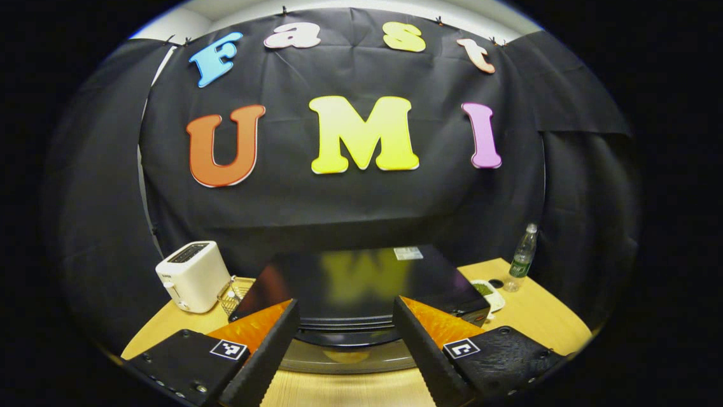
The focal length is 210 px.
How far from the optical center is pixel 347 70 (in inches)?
20.97

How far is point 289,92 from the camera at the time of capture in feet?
1.70

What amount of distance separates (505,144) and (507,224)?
0.36 meters

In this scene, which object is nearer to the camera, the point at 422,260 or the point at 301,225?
the point at 422,260

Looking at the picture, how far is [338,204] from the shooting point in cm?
57.7

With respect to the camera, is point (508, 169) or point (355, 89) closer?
point (355, 89)

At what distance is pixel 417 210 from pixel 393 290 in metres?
0.41

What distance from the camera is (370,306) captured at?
20.2cm

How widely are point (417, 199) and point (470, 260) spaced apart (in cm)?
37.0

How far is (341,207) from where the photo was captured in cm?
57.9

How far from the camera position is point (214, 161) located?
503mm

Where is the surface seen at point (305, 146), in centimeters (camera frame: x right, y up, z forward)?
(-15.7, 18.9, 54.7)

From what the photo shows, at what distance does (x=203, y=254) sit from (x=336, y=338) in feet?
1.38

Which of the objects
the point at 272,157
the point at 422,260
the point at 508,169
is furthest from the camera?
the point at 508,169

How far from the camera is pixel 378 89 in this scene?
0.56 meters

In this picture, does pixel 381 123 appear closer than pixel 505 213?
Yes

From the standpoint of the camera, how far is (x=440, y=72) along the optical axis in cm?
56.3

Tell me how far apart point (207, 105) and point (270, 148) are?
341 mm

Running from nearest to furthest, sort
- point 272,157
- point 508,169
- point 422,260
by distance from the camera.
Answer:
1. point 422,260
2. point 272,157
3. point 508,169

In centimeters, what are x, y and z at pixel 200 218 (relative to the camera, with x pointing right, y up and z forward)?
(-53.2, -4.7, 51.5)

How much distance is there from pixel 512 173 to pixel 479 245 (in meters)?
0.35

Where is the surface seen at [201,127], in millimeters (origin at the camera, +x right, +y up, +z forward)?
(-522, 302, 470)

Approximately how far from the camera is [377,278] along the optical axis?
265 millimetres
